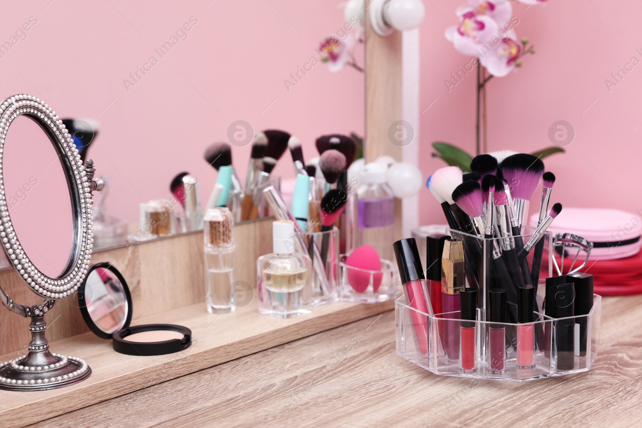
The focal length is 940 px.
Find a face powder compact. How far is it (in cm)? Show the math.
Pixel: (118, 315)
Edge pixels: (81, 283), (171, 353)
Size in pixels = sqrt((171 - 81)^2 + (353 - 283)^2) = 114 px
Physical size: about 11.0 cm
Distance = focal length * physical size / size in pixels = 940 * 11.0 / 114 = 90.7 cm
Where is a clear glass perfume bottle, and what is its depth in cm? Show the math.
Pixel: (218, 259)
Edge pixels: (218, 208), (220, 312)
Size in pixels = sqrt((220 - 218)^2 + (312 - 208)^2) = 104 px
Physical size: about 11.1 cm
Distance = focal length * physical size / size in pixels = 940 * 11.1 / 104 = 100.3 cm
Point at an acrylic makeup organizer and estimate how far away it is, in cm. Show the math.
Pixel: (487, 333)
Edge pixels: (397, 326), (599, 339)
Size in pixels = sqrt((599 - 397)^2 + (339 - 326)^2) = 202 px
Physical size: about 18.4 cm
Distance = focal length * physical size / size in pixels = 940 * 18.4 / 202 = 85.6 cm
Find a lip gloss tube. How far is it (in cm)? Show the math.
Pixel: (452, 295)
Edge pixels: (451, 362), (453, 239)
Size in pixels = sqrt((453 - 451)^2 + (362 - 239)^2) = 123 px
Physical size: about 11.2 cm
Distance = focal length * physical size / size in pixels = 940 * 11.2 / 123 = 85.6 cm
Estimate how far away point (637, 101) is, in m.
1.163
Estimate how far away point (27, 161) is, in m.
0.862
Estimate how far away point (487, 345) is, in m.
0.851
